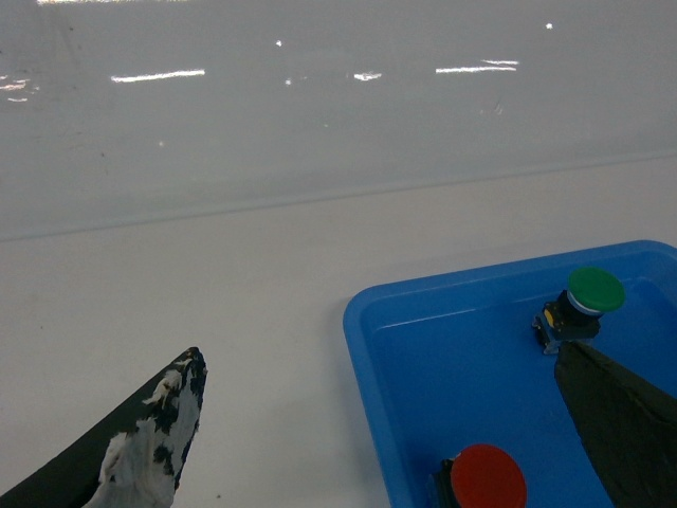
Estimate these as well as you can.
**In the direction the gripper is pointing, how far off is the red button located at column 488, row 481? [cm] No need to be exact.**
Looks like 5 centimetres.

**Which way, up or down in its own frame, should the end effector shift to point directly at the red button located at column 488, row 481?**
Move the gripper down.

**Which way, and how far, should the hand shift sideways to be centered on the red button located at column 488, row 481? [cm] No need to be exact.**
Something like 6 centimetres to the right.

